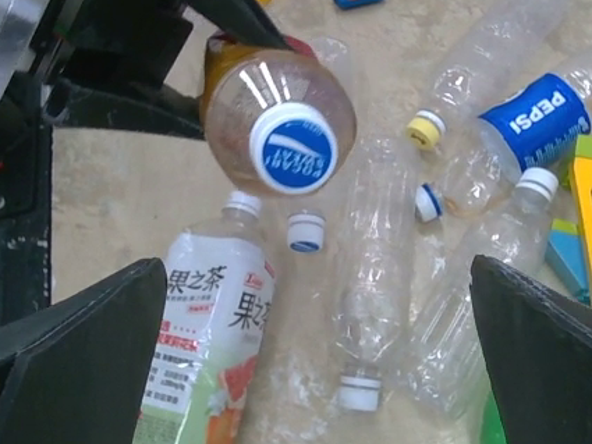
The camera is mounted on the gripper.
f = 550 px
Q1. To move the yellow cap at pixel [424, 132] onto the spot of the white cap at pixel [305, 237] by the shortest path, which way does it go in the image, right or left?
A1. left

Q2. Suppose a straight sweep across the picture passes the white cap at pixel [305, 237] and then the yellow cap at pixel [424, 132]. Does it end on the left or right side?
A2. right

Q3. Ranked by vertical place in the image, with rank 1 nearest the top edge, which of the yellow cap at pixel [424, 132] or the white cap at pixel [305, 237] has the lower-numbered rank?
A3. the yellow cap

